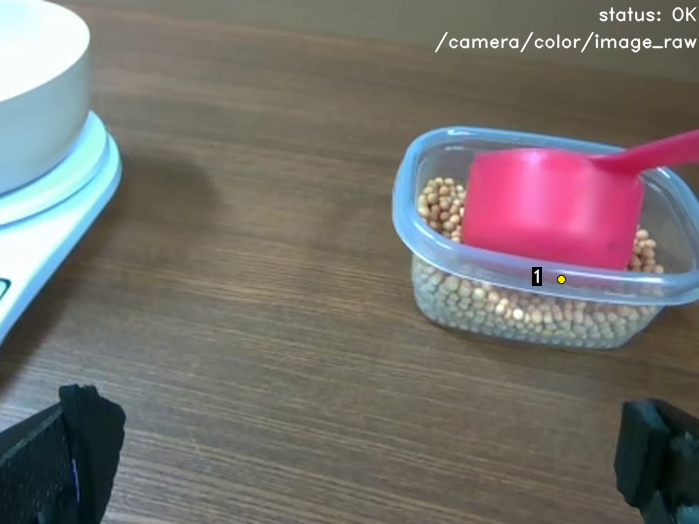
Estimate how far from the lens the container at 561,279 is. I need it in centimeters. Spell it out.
twenty-four centimetres
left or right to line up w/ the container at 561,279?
right
